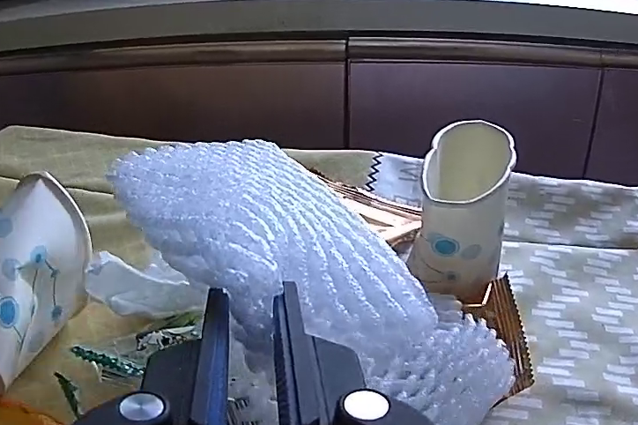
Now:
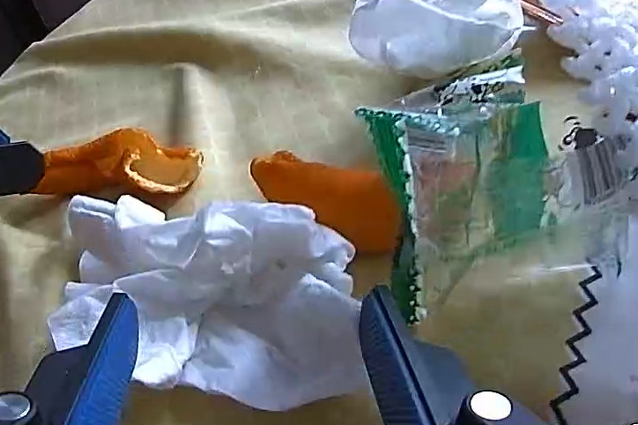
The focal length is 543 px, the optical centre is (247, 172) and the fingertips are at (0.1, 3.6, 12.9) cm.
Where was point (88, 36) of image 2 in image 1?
out of view
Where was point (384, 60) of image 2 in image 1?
[111, 308]
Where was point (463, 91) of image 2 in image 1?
[154, 341]
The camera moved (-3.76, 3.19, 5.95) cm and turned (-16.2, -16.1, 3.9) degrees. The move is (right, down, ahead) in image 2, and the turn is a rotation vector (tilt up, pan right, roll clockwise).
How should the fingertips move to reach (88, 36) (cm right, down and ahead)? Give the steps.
In image 1: out of view, so can't triangulate
Depth by eye ~ 32.6 cm
Right of the camera ~ -10.0 cm
Down from the camera ~ -8.6 cm
Offset = (right, down, depth) - fingertips = (-10.0, -8.6, 32.6) - (0.1, 3.6, 12.9) = (-10.1, -12.2, 19.7) cm
Between the fingers? no
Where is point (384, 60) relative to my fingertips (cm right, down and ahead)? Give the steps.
In image 1: (111, 308)
Lens distortion: too large to triangulate
Depth by eye ~ 17.6 cm
Right of the camera ~ 4.6 cm
Down from the camera ~ -3.8 cm
Offset = (right, down, depth) - fingertips = (4.6, -3.8, 17.6) - (0.1, 3.6, 12.9) = (4.5, -7.4, 4.7) cm
Between the fingers? no
